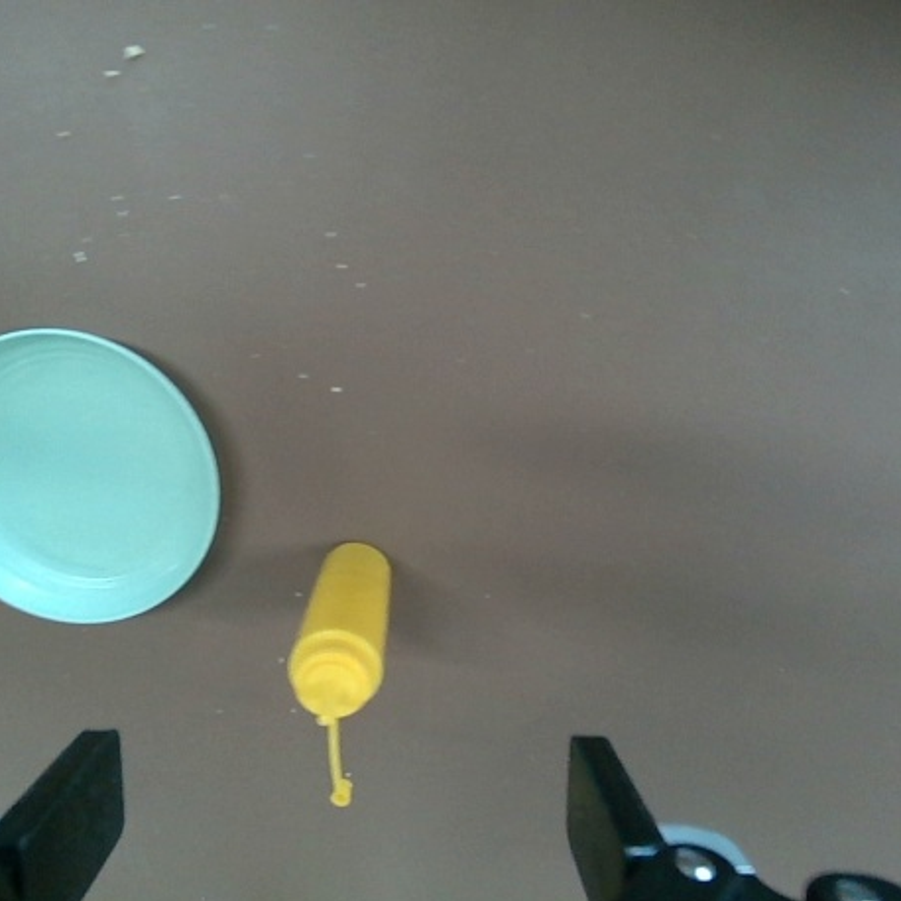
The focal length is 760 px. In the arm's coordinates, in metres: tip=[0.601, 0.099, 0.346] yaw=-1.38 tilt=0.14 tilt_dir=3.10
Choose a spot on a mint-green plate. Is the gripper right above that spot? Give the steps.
Mint-green plate: pixel (65, 475)
Where the gripper would land: (397, 432)
Offset right in the image ≈ -0.223 m
Offset up in the image ≈ -0.026 m
Image right, in the arm's axes = (cos(yaw), sin(yaw)) = (cos(-1.38), sin(-1.38)) = (0.190, -0.982)
Image up, in the arm's axes = (-sin(yaw), cos(yaw)) = (0.982, 0.190)
Move = offset right × image right + offset up × image up = -0.223 × (0.190, -0.982) + (-0.026) × (0.982, 0.190) = (-0.068, 0.214) m
Goal = tip + move = (0.601, 0.099) + (-0.068, 0.214) = (0.533, 0.313) m
Distance to move = √((-0.068)² + 0.214²) = 0.225 m
Lined up (within 0.02 m)? 0.225 ≥ 0.02, so no
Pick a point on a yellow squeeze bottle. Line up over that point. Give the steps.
Yellow squeeze bottle: pixel (341, 630)
Where the gripper would land: (397, 432)
Offset right in the image ≈ -0.028 m
Offset up in the image ≈ -0.079 m
Image right, in the arm's axes = (cos(yaw), sin(yaw)) = (cos(-1.38), sin(-1.38)) = (0.190, -0.982)
Image up, in the arm's axes = (-sin(yaw), cos(yaw)) = (0.982, 0.190)
Move = offset right × image right + offset up × image up = -0.028 × (0.190, -0.982) + (-0.079) × (0.982, 0.190) = (-0.083, 0.012) m
Goal = tip + move = (0.601, 0.099) + (-0.083, 0.012) = (0.518, 0.111) m
Distance to move = √((-0.083)² + 0.012²) = 0.084 m
Already lined up (within 0.02 m)? 0.084 ≥ 0.02, so no
